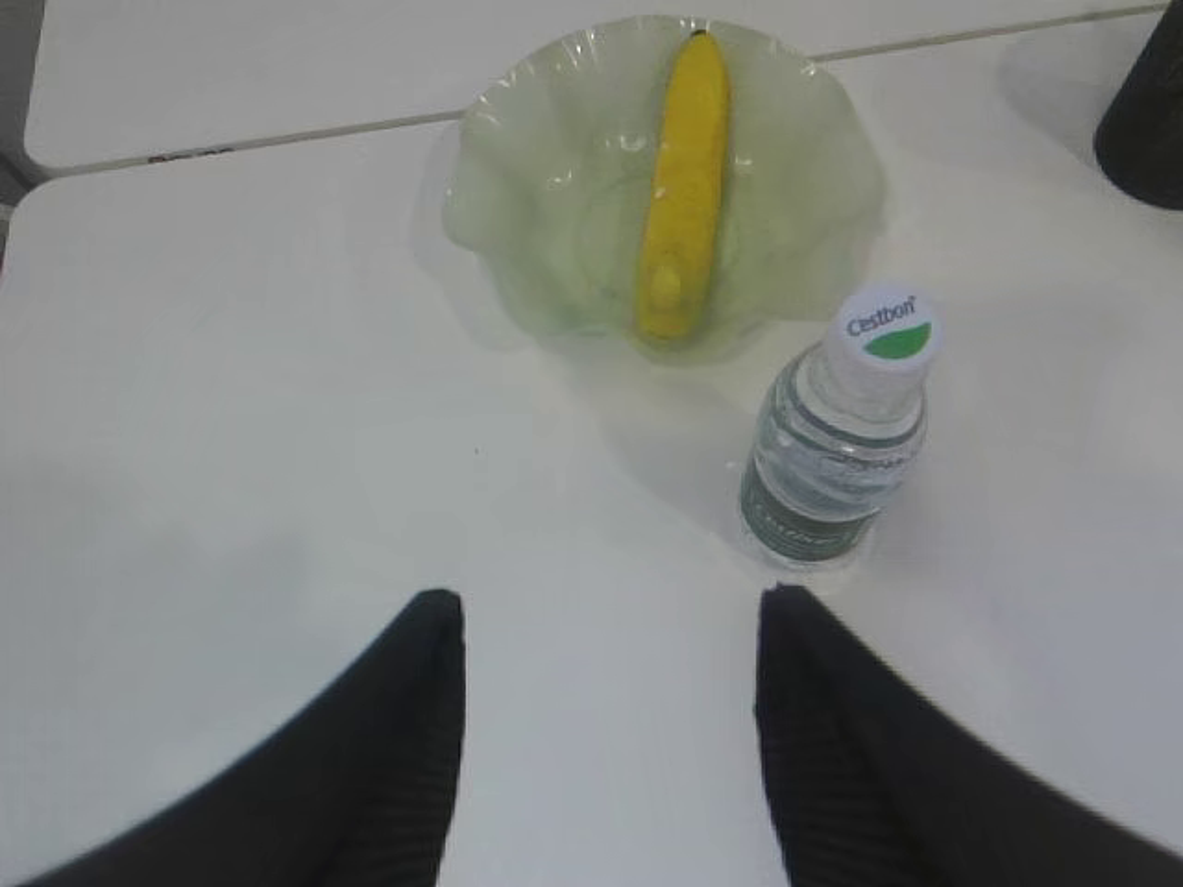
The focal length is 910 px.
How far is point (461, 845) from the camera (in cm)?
37.7
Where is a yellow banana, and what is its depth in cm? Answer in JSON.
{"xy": [688, 176], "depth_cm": 46.7}
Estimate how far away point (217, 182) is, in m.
0.540
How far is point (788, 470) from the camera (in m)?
0.329
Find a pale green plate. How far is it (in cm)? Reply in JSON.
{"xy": [548, 194], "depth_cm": 50.8}
